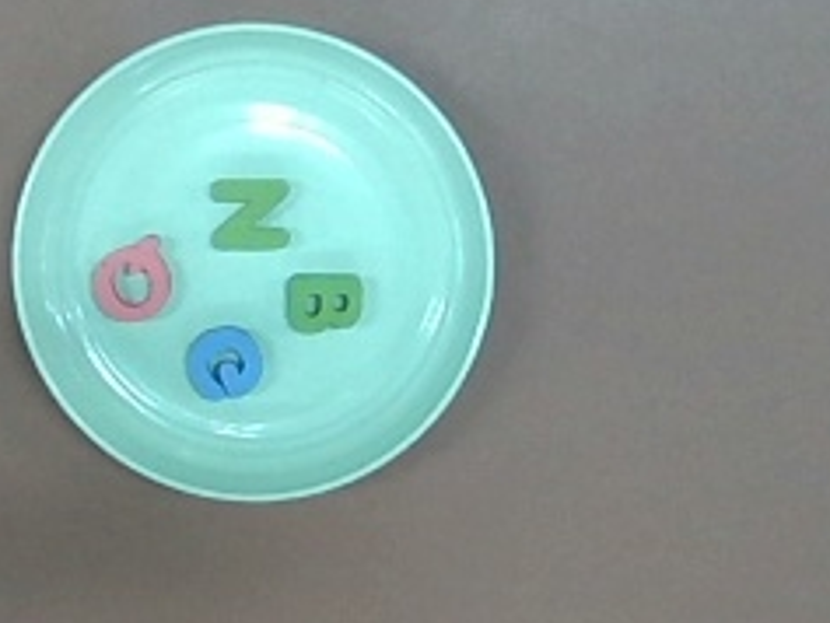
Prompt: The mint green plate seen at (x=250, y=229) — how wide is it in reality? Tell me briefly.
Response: Maybe 20 centimetres.

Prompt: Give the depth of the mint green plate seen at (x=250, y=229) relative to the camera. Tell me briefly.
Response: Close to 58 centimetres.

